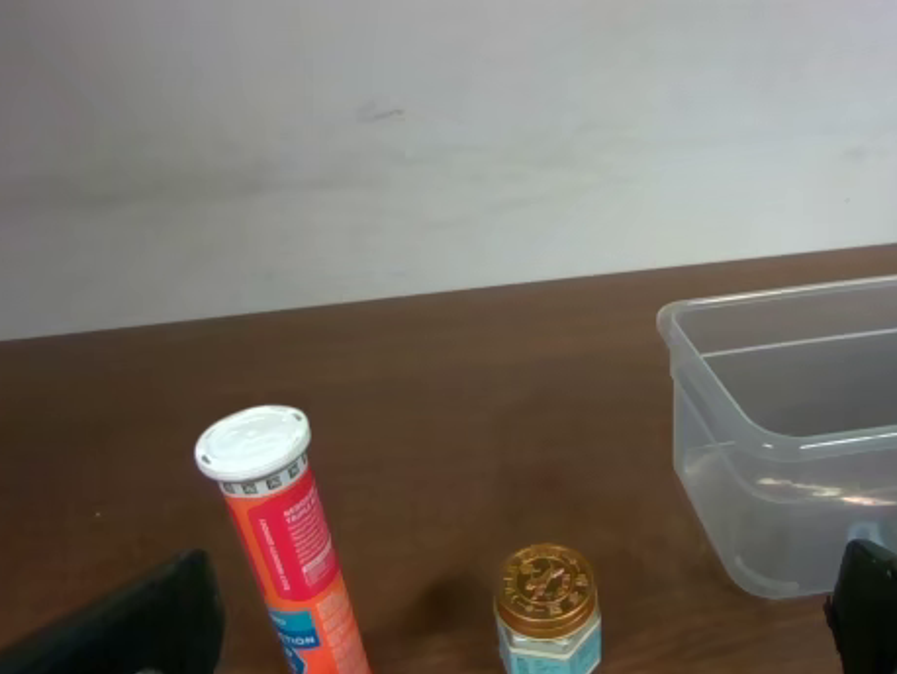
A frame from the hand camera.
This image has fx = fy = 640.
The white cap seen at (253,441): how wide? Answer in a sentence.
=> The white cap seen at (253,441) is approximately 1.3 inches in width.
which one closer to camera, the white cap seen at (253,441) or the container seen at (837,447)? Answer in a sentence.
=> Looking at the white cap seen at (253,441) and the container seen at (837,447), the camera sits closer to the white cap.
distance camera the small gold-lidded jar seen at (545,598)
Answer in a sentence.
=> From where the picture was taken, the small gold-lidded jar seen at (545,598) is about 9.4 inches away.
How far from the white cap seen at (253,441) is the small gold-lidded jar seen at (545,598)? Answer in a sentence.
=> From the small gold-lidded jar seen at (545,598) to the white cap seen at (253,441) it is 4.7 inches.
